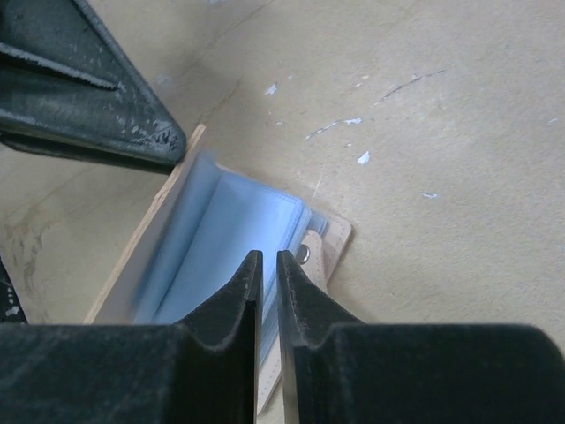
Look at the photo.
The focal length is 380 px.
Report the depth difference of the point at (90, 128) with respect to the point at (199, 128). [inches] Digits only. -0.9
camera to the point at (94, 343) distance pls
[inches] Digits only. 1.3
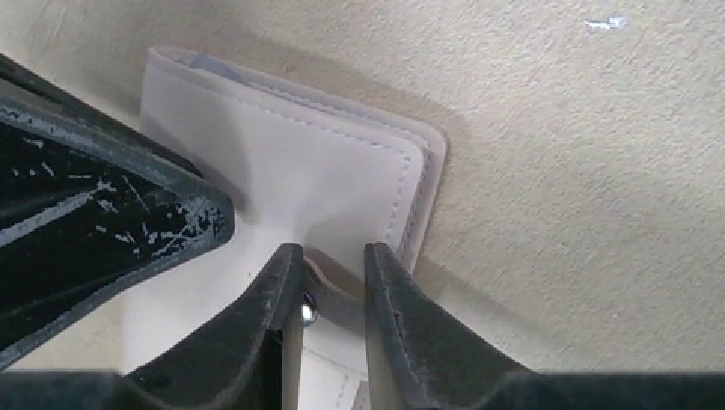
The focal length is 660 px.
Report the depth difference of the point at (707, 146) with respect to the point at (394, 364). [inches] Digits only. 1.9
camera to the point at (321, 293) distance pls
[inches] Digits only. 6.2
